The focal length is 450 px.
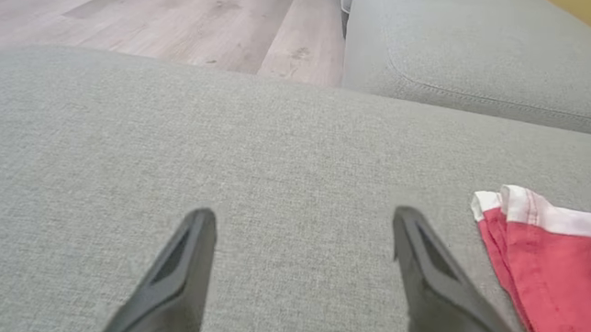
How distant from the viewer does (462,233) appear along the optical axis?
262mm

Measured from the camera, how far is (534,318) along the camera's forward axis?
204mm

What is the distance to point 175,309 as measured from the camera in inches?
3.01

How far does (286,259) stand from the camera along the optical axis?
0.23 m

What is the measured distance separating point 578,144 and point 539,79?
10.83 inches

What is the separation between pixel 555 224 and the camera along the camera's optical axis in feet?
0.82

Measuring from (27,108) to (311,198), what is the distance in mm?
222

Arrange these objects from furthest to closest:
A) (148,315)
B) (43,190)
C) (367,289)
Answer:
(43,190)
(367,289)
(148,315)

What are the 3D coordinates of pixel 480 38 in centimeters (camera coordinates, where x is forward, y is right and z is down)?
(72.5, 29.8, -20.5)

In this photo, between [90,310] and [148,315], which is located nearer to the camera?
[148,315]

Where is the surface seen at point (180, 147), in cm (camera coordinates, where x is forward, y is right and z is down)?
(30.4, -7.7, -1.3)

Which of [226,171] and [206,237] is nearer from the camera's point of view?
[206,237]

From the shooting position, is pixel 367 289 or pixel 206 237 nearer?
pixel 206 237

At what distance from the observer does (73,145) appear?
29.3cm

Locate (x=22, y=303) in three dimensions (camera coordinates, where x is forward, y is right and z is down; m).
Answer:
(0.192, -0.119, 0.060)

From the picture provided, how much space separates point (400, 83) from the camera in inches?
25.12

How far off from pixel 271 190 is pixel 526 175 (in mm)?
195

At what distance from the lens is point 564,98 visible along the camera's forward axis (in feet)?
2.03

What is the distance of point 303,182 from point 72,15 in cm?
161.3

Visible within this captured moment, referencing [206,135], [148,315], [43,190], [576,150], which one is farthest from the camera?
[576,150]

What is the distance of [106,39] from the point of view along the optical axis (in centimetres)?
145.1

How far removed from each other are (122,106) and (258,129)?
0.11 m

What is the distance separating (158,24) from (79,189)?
153.2 cm
